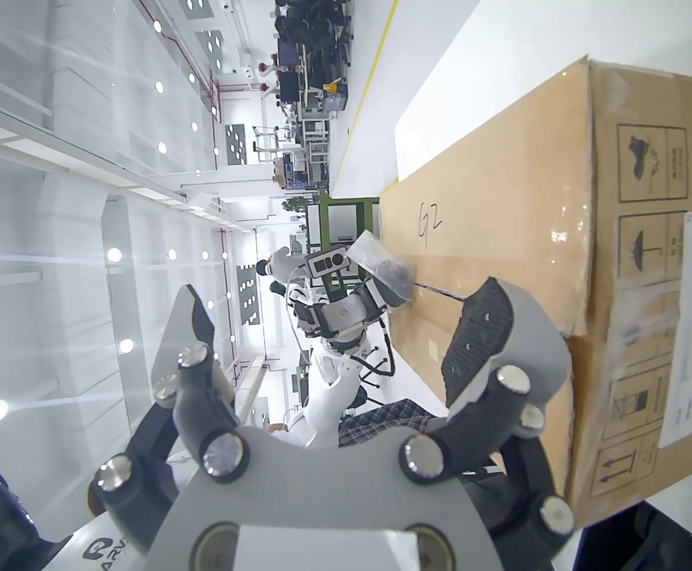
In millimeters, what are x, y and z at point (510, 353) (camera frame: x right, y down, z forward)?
(46, 19, 75)

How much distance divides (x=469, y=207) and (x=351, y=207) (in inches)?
70.89

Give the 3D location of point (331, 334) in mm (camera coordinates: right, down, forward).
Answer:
(-22, 64, 341)

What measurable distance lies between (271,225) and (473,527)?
753.2 cm

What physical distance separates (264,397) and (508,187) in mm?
7182

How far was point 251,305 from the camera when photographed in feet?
22.82

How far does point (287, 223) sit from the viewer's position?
6.96 m

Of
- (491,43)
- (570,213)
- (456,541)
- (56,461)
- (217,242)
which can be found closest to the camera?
(456,541)

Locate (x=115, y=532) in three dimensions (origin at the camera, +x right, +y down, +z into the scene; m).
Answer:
(-0.305, 0.330, 0.309)

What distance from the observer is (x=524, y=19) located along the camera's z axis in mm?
284

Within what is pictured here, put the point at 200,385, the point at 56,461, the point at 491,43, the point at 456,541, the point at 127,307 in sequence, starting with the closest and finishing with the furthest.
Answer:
1. the point at 456,541
2. the point at 200,385
3. the point at 491,43
4. the point at 56,461
5. the point at 127,307

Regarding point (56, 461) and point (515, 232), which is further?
point (56, 461)

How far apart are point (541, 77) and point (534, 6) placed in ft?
0.28

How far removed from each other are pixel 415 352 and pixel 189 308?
0.30m

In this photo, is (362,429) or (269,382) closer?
(362,429)

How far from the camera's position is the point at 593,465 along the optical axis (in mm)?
135

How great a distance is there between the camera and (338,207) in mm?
1915

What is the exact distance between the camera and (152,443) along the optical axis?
6.8 centimetres

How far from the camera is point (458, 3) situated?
4.080 feet

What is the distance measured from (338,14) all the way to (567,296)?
5100 mm

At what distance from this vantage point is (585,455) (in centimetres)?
13.4

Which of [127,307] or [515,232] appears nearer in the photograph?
[515,232]

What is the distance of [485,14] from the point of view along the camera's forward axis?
0.35 m
